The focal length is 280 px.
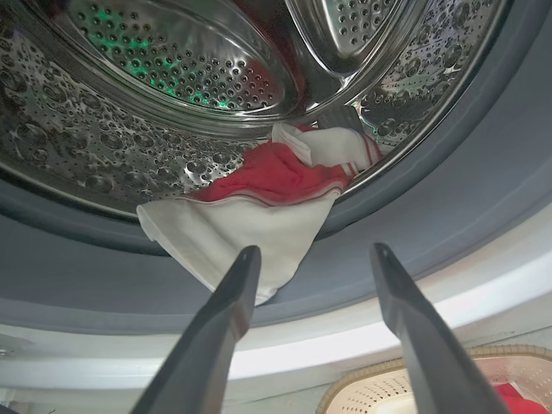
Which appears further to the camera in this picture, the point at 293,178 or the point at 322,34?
the point at 322,34

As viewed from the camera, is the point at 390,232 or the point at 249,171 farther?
the point at 249,171

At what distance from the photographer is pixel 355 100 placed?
1.355 feet

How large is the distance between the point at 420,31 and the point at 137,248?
39.5 centimetres

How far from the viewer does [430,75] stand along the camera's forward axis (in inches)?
12.40

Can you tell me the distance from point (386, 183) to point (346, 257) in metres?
0.06

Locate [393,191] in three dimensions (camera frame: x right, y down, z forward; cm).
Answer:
(8.4, -1.1, 19.2)

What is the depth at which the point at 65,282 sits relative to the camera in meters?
0.17

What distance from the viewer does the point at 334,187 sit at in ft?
0.76

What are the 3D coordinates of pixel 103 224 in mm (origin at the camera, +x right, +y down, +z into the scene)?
(-118, 13, 207)

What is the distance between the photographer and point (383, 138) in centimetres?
34.6

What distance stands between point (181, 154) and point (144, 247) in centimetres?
23.7

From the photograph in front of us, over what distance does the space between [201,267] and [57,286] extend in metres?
0.08

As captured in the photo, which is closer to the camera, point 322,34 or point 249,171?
point 249,171

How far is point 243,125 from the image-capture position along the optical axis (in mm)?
483

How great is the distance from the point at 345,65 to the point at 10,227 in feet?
1.38

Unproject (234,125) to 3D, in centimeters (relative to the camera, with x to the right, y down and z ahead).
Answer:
(-6.8, -13.6, 48.7)

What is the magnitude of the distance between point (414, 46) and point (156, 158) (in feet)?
1.21

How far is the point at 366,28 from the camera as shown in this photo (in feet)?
1.27

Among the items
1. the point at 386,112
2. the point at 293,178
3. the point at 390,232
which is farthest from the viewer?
the point at 386,112

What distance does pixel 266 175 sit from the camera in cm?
26.4

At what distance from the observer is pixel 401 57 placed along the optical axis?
1.187 ft

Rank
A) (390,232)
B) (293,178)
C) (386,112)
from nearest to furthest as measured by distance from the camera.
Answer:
(390,232)
(293,178)
(386,112)
